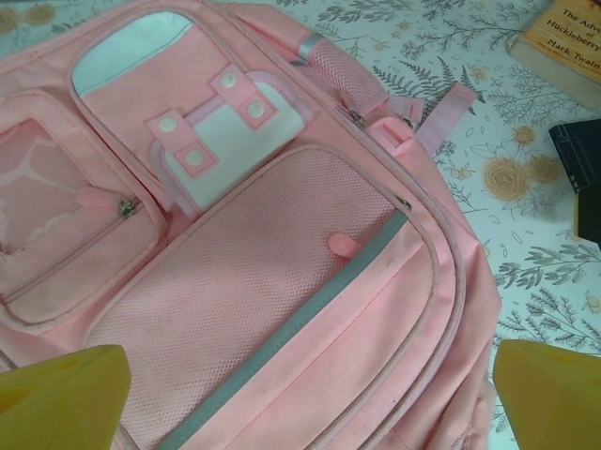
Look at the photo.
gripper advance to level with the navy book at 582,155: 270 millimetres.
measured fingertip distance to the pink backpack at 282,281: 139 millimetres.
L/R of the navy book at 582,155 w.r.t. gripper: Right.
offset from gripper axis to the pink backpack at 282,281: Left 16 millimetres and down 62 millimetres.
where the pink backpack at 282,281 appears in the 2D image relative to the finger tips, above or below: Above.
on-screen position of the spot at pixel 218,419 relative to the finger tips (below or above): Below.
